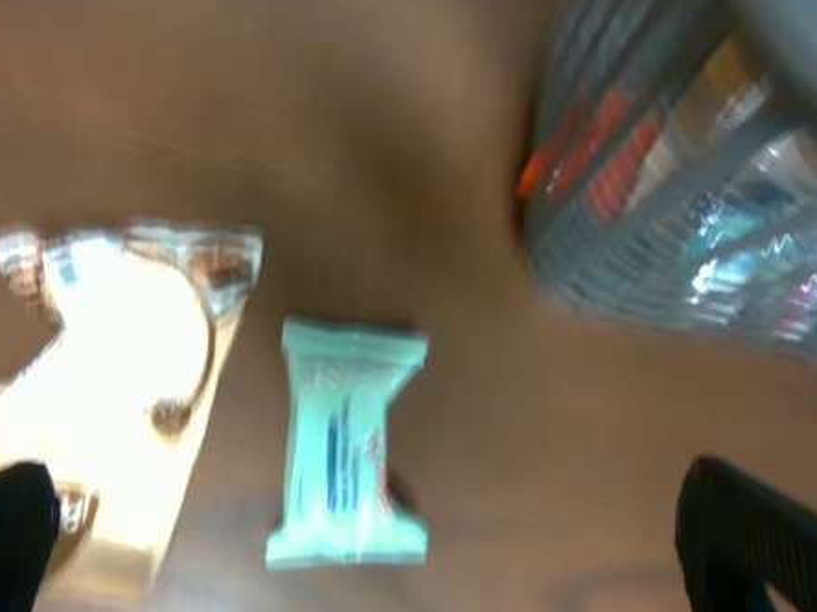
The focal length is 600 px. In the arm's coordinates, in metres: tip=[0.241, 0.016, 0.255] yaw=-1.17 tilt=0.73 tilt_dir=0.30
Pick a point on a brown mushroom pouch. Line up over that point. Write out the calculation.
Brown mushroom pouch: pixel (138, 287)
Spot straight below the gripper: (295, 464)
Offset right in the image ≈ -0.098 m
Offset up in the image ≈ 0.104 m
Image right, in the arm's axes = (cos(yaw), sin(yaw)) = (cos(-1.17), sin(-1.17)) = (0.390, -0.921)
Image up, in the arm's axes = (-sin(yaw), cos(yaw)) = (0.921, 0.390)
Move = offset right × image right + offset up × image up = -0.098 × (0.390, -0.921) + 0.104 × (0.921, 0.390) = (0.058, 0.131) m
Goal = tip + move = (0.241, 0.016) + (0.058, 0.131) = (0.299, 0.147) m
Length of the move = √(0.058² + 0.131²) = 0.143 m
Lined up before the move (within 0.02 m)? 0.143 ≥ 0.02, so no
